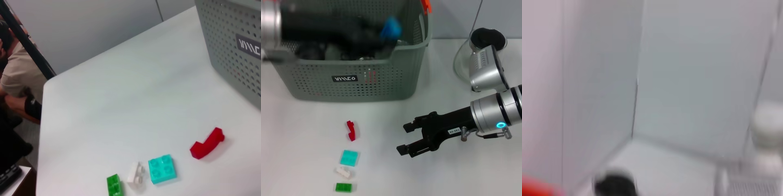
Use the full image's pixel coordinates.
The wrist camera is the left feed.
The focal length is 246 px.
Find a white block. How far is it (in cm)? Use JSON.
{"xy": [135, 172], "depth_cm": 32.3}
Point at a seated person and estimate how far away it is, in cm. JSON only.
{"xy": [17, 77], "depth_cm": 130.8}
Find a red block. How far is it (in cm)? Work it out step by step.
Pixel: (207, 143)
Edges: (192, 154), (222, 133)
Span in pixels = sqrt((222 - 192)^2 + (154 - 133)^2) = 37 px
Actual span ≈ 4.9 cm
Depth = focal length * actual span / span in pixels = 246 * 4.9 / 37 = 32.6 cm
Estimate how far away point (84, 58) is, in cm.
81.0
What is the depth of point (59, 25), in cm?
73.8
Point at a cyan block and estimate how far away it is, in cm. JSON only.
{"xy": [162, 168], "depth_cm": 32.0}
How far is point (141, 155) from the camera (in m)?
0.363
